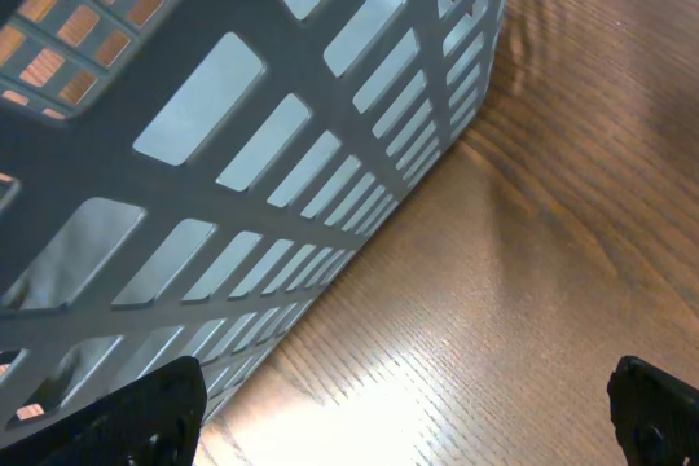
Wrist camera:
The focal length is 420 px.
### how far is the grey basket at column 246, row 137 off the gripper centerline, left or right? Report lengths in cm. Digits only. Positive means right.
-3.1

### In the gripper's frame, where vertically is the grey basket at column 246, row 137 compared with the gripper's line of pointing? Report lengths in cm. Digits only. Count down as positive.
-5.2

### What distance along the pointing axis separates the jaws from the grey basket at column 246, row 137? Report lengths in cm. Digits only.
1.5

